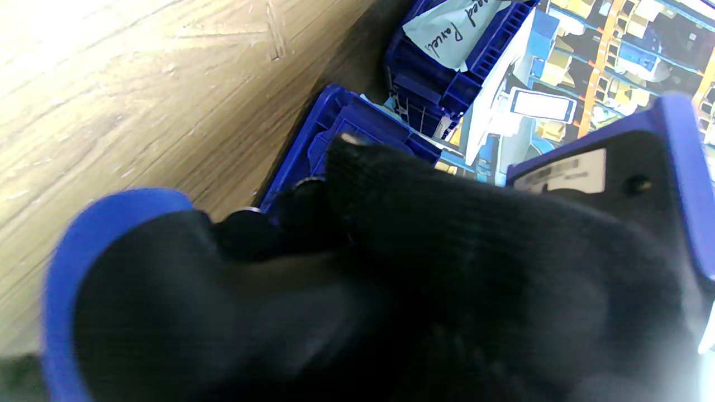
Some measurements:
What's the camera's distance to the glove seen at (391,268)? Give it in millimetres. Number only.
75

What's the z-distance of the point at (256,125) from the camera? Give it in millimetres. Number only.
255

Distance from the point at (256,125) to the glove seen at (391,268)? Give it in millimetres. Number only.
219

